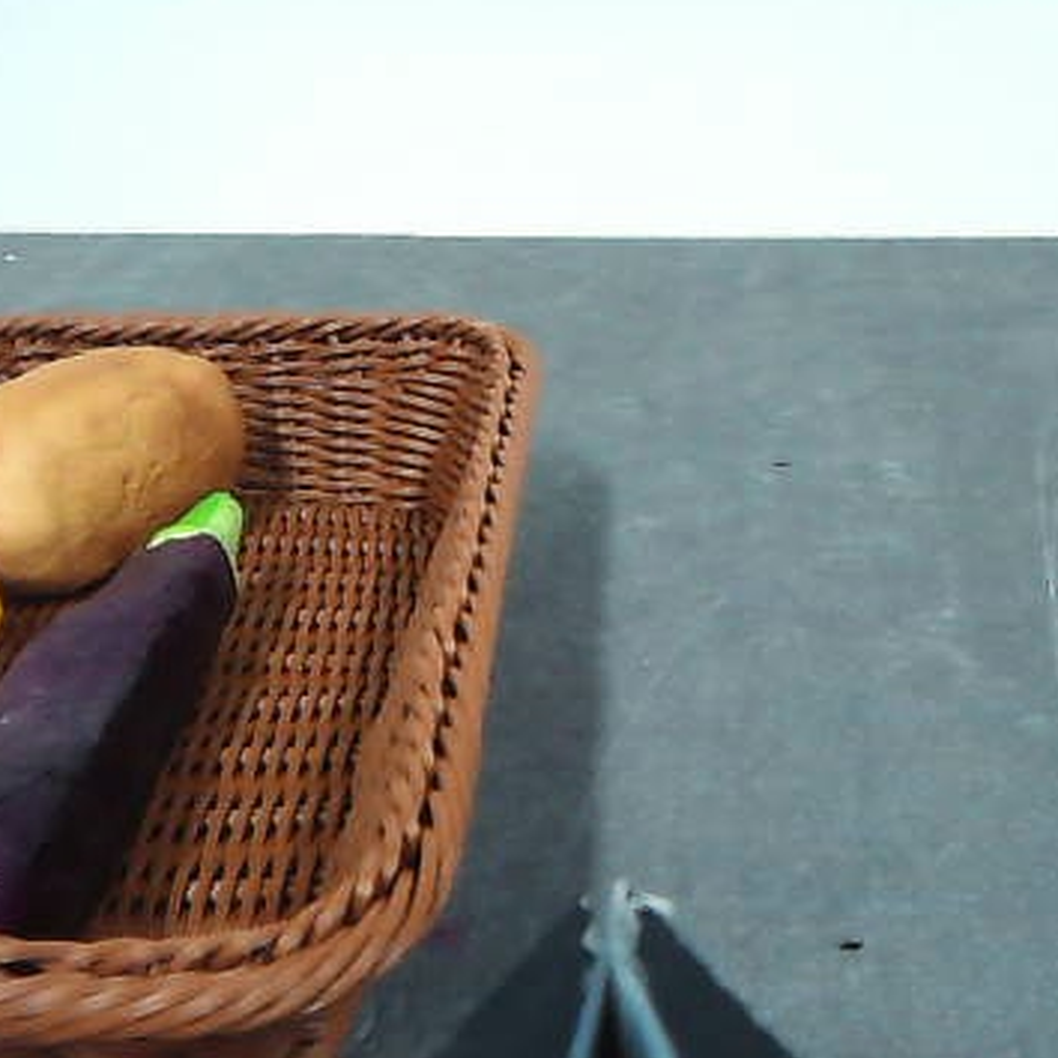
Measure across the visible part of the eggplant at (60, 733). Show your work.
Physical span ≈ 4.2 cm
Edges: (0, 678), (145, 812)
Span in pixels = √((145 − 0)² + (812 − 678)²) = 197 px
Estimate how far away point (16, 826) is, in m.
0.248
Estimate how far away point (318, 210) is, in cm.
71.8
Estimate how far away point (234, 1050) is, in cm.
22.8
